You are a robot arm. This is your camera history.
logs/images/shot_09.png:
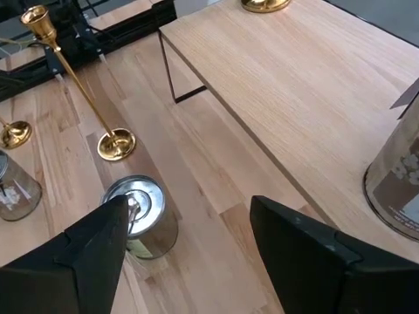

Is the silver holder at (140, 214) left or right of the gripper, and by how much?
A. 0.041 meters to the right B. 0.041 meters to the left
B
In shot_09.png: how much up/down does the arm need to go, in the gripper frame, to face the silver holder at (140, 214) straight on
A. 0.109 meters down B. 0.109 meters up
A
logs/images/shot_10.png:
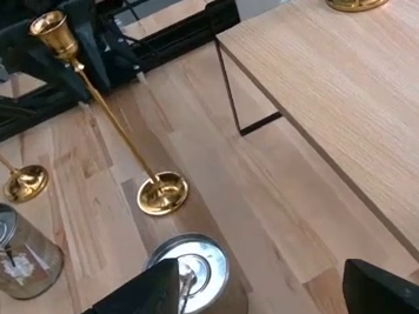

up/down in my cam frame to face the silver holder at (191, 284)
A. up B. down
B
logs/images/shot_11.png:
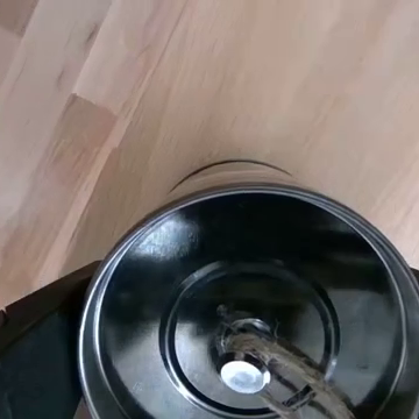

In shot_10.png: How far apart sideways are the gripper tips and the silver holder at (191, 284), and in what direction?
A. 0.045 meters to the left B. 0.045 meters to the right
A
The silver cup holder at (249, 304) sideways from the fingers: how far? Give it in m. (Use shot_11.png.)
0.003 meters to the left.
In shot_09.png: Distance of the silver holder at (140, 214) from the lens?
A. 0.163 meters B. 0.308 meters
B
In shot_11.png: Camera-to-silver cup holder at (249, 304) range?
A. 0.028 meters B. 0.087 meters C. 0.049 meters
B
